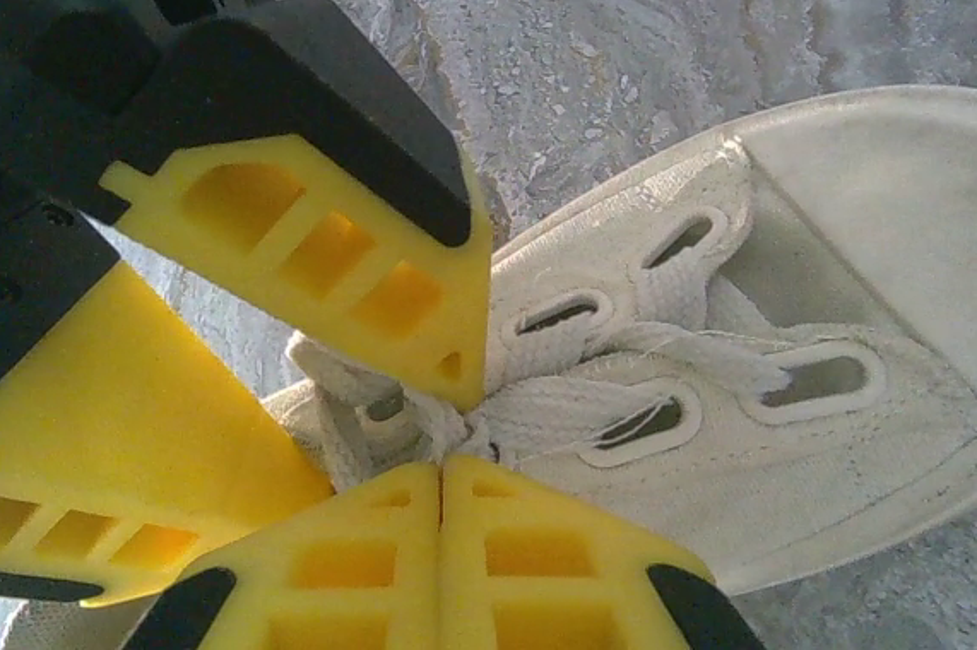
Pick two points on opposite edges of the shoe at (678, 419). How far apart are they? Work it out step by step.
Actual size ≈ 8.9 cm
Edges: (601, 186), (736, 592)
Size in the image = √((736 - 601)² + (592 - 186)²) = 428 px
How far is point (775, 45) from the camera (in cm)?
19.5
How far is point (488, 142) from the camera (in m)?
0.233
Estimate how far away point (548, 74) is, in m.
0.230
